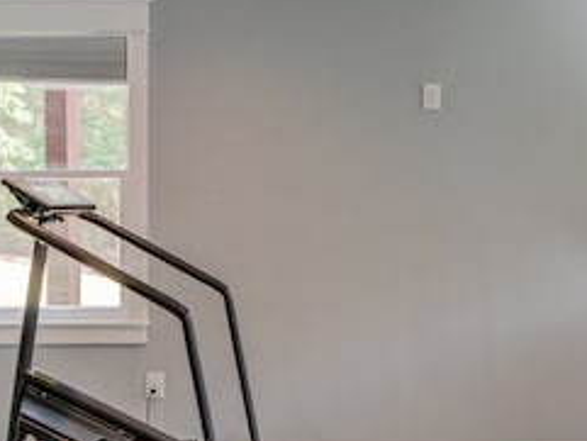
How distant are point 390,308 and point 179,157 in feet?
4.06

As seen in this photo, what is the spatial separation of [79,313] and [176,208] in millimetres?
708

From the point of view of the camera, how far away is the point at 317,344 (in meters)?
3.73

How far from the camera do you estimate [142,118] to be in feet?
12.6

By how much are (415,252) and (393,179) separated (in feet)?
1.20

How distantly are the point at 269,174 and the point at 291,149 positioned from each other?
0.16m

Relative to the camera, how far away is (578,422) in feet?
11.4

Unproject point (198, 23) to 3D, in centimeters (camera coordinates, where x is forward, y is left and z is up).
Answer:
(382, 42, 94)

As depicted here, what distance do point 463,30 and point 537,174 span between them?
77cm

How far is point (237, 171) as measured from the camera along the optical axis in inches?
149

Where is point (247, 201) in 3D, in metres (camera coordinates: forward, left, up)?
(3.78, 0.19, 0.10)

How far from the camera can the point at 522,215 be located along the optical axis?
3.52m

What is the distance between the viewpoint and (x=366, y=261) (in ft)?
12.1

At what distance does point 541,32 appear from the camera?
3.47 m

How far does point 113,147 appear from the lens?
13.0ft

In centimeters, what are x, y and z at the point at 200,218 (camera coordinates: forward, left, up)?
(382, 41, 2)

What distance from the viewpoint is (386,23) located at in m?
3.63

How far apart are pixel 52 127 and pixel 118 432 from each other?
5.89 ft
